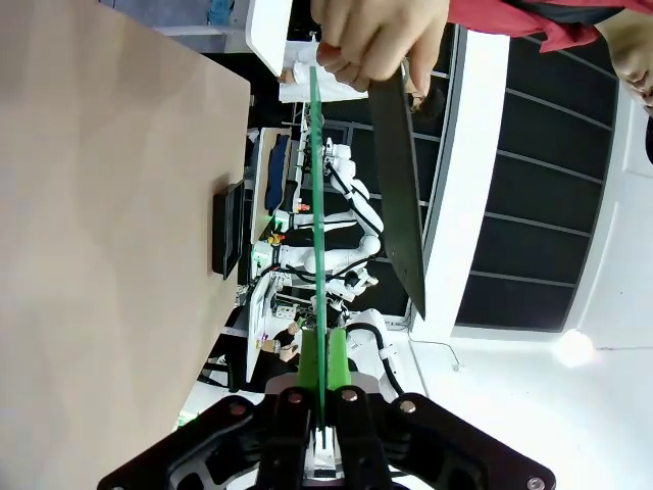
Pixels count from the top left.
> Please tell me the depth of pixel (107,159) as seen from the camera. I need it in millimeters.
300
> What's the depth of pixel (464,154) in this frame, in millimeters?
4314
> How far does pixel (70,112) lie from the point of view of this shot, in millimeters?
228
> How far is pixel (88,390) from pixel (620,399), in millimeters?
5937
